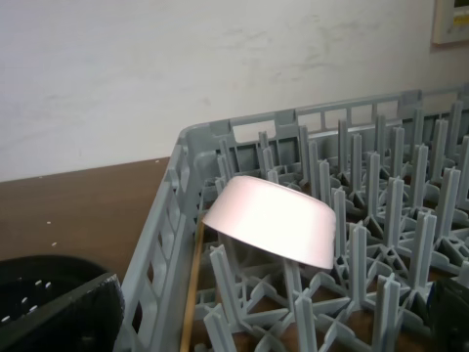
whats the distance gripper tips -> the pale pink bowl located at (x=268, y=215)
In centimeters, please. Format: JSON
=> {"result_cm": 14.1}
